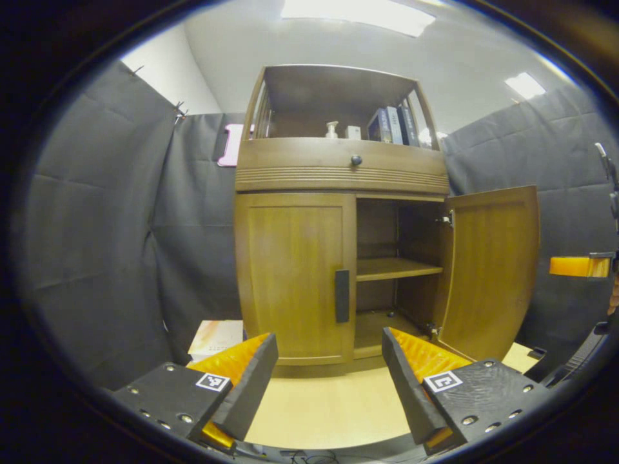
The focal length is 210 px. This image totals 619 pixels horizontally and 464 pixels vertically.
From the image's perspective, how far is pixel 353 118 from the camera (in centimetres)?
86.8

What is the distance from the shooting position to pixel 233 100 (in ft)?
6.024

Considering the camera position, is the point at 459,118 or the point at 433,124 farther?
the point at 459,118

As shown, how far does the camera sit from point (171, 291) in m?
0.865

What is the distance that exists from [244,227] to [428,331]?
680 millimetres

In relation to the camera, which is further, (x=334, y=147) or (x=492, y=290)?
(x=334, y=147)

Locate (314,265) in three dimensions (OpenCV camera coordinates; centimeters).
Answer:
(1.2, 9.0, 47.8)

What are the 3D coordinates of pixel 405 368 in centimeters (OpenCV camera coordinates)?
(5.0, 8.5, 7.9)

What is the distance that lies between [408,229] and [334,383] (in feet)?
2.302

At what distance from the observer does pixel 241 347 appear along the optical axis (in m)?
0.120

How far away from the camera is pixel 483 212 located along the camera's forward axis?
339 millimetres

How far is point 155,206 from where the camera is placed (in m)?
0.883

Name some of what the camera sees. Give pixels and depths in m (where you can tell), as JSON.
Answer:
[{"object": "brown wooden double-door shoe cabinet", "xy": [340, 213], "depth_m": 0.480}, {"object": "dark vertical handle", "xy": [341, 295], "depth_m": 0.449}, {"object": "wooden inner shelf", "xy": [398, 268]}]

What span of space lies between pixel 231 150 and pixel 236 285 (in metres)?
0.875

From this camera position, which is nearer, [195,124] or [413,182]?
[413,182]

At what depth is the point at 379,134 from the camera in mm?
679

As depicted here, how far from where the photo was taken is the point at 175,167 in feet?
3.134

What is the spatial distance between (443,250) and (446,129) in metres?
1.392
